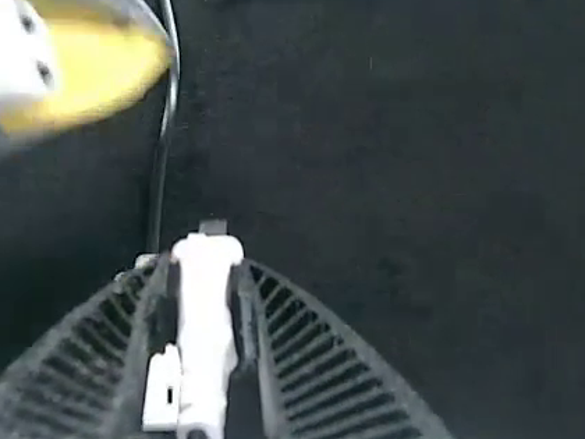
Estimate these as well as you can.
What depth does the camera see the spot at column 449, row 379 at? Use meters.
0.25m
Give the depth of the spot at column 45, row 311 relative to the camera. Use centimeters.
22cm
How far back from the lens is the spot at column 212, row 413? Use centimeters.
11cm
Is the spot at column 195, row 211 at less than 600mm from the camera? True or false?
true
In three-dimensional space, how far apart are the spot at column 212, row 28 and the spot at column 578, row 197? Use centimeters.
18cm
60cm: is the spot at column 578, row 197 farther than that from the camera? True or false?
false
